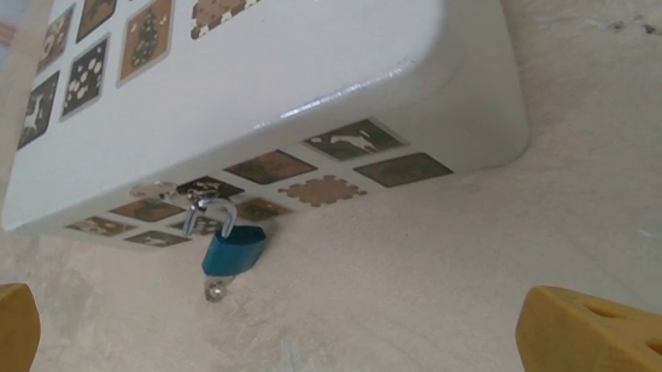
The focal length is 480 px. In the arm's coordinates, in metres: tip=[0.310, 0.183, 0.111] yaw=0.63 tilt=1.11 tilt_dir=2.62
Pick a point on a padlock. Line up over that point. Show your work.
Padlock: pixel (234, 252)
Going straight down, the gripper lands at: (462, 342)
Error right in the picture ≈ -0.091 m
Error up in the picture ≈ 0.042 m
Picture right, in the arm's axes = (cos(yaw), sin(yaw)) = (cos(0.63), sin(0.63)) = (0.808, 0.589)
Picture up, in the arm's axes = (-sin(yaw), cos(yaw)) = (-0.589, 0.808)
Move = error right * picture right + error up * picture up = -0.091 * (0.808, 0.589) + 0.042 * (-0.589, 0.808) = (-0.098, -0.020) m
New position = tip + move = (0.310, 0.183) + (-0.098, -0.020) = (0.212, 0.163) m
Length of the move = sqrt((-0.098)^2 + (-0.020)^2) = 0.100 m
Lined up before moving (within 0.02 m)? 0.100 >= 0.02, so no
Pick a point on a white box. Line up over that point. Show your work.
White box: pixel (290, 80)
Going straight down, the gripper lands at: (462, 342)
Error right in the picture ≈ -0.006 m
Error up in the picture ≈ 0.064 m
Picture right, in the arm's axes = (cos(yaw), sin(yaw)) = (cos(0.63), sin(0.63)) = (0.808, 0.589)
Picture up, in the arm's axes = (-sin(yaw), cos(yaw)) = (-0.589, 0.808)
Move = error right * picture right + error up * picture up = -0.006 * (0.808, 0.589) + 0.064 * (-0.589, 0.808) = (-0.043, 0.048) m
New position = tip + move = (0.310, 0.183) + (-0.043, 0.048) = (0.267, 0.231) m
Length of the move = sqrt((-0.043)^2 + 0.048^2) = 0.064 m
Lined up before moving (within 0.02 m)? 0.064 >= 0.02, so no
